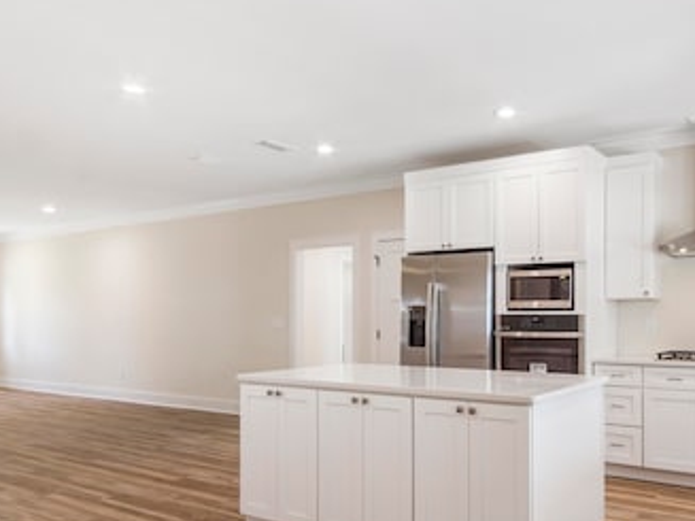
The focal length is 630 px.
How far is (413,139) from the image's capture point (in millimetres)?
5229

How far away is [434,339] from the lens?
5372 millimetres

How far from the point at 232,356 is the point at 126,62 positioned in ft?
16.2

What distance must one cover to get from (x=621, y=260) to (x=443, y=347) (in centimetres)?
165

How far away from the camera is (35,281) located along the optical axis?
1129cm

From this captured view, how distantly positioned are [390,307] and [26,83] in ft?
12.0

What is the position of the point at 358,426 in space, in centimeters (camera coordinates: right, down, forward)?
(7, 82, 313)

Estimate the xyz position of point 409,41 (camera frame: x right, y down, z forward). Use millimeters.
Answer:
(340, -1139, 3337)

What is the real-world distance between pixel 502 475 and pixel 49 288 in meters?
9.89

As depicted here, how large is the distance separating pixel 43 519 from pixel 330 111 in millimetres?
3166

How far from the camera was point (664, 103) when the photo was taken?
159 inches

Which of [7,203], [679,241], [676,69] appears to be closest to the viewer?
[676,69]

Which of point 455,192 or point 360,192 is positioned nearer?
point 455,192

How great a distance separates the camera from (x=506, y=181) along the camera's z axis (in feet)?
16.5

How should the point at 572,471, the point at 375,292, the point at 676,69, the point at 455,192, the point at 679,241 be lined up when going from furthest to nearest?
the point at 375,292
the point at 455,192
the point at 679,241
the point at 676,69
the point at 572,471

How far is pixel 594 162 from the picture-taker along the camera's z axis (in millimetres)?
4705

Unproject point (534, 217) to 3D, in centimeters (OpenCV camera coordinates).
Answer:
(149, -34, 484)

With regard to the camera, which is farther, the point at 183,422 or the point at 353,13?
the point at 183,422

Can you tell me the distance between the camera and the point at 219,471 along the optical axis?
5.20m

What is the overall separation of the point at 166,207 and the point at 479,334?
531cm

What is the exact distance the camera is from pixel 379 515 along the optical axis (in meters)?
3.03

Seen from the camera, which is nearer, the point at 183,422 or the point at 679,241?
the point at 679,241

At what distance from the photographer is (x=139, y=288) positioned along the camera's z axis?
948 centimetres
